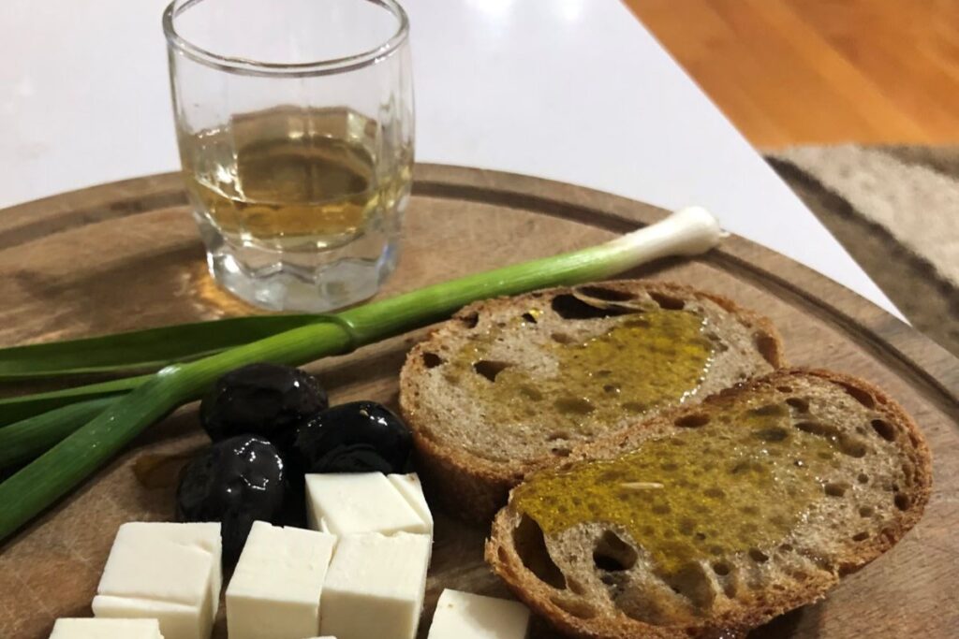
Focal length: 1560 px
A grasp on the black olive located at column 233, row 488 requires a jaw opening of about 2 centimetres.
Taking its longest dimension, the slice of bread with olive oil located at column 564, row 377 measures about 9 centimetres.
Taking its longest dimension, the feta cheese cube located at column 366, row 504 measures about 3 centimetres.
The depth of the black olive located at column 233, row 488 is 35 centimetres.
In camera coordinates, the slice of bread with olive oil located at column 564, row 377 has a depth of 39 centimetres.
